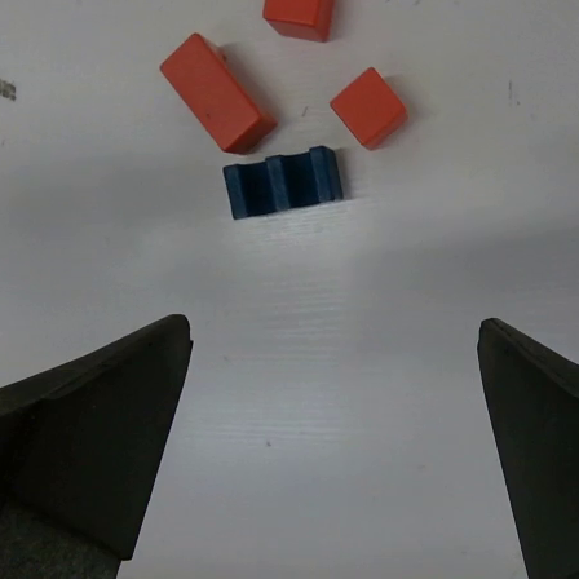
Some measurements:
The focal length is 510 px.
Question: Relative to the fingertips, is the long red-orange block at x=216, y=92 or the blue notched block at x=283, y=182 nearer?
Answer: the blue notched block

